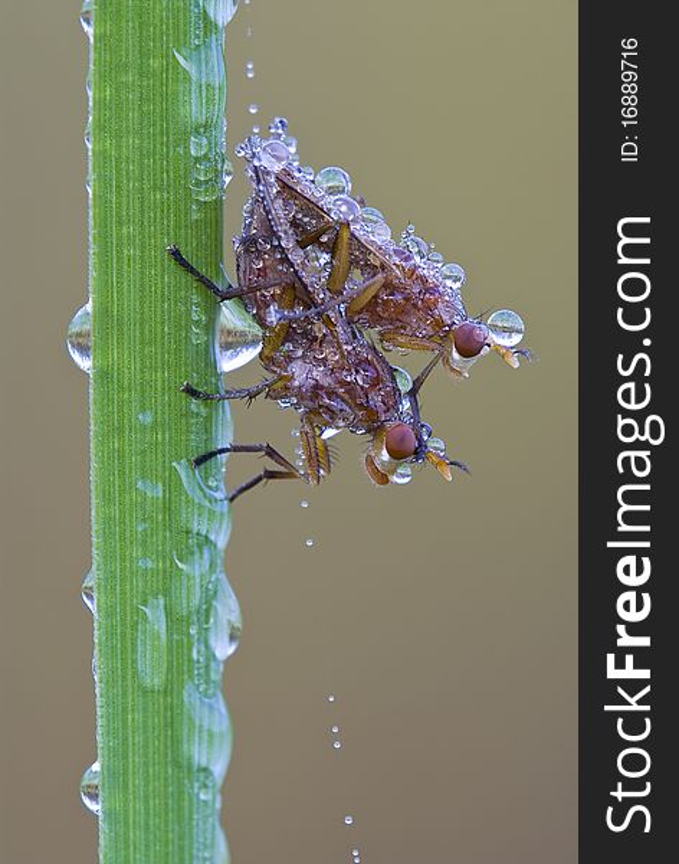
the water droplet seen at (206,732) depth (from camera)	3.6 cm.
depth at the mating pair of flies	4.7 cm.
